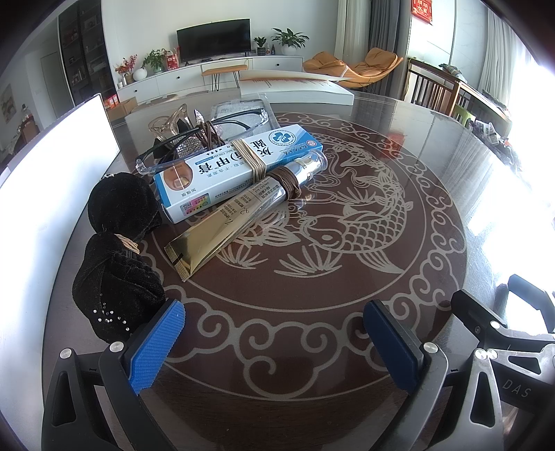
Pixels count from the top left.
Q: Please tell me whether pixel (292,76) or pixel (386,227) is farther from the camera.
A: pixel (292,76)
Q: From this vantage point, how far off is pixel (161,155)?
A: 175 millimeters
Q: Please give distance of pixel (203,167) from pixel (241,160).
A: 31 millimeters
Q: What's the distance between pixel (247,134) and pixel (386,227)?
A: 148 millimeters
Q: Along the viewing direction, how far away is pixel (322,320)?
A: 116 millimeters
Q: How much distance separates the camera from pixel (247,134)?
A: 183 millimeters
